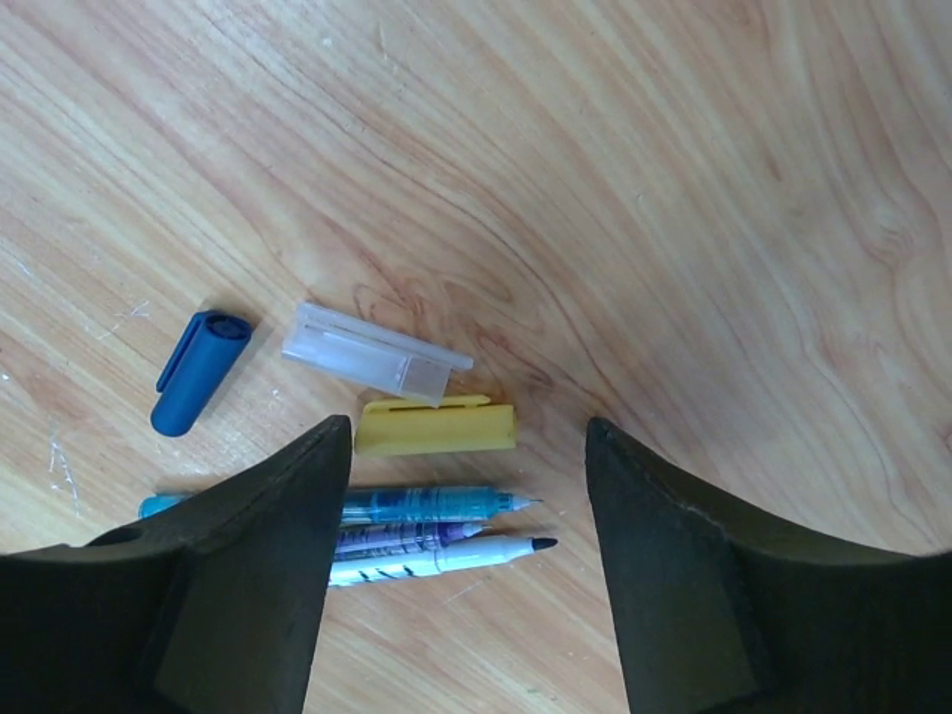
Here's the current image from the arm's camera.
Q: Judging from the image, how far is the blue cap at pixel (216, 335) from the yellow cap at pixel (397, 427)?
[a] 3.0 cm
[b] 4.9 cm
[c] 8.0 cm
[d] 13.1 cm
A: [b] 4.9 cm
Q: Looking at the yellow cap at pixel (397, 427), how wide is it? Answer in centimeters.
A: 1.1 cm.
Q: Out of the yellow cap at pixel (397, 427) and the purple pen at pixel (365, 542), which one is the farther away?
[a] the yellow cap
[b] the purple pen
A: [b] the purple pen
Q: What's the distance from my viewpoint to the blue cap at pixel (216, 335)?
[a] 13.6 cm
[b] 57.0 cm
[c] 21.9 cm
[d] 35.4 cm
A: [a] 13.6 cm
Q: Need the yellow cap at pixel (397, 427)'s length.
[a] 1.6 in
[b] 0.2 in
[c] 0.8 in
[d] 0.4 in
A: [a] 1.6 in
